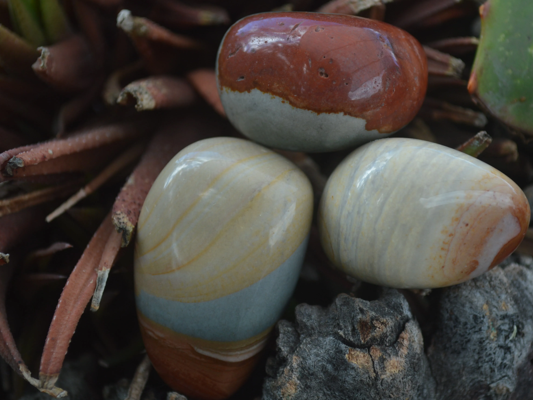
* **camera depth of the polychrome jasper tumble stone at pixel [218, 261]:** 8.5 cm
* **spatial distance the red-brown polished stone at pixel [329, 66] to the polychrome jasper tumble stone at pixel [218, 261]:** 3.3 cm
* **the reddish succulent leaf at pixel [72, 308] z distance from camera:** 8.6 cm
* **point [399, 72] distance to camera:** 9.0 cm
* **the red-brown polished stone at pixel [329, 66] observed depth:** 8.7 cm
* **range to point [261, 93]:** 8.9 cm
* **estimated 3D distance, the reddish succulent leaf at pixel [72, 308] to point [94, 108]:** 4.3 cm
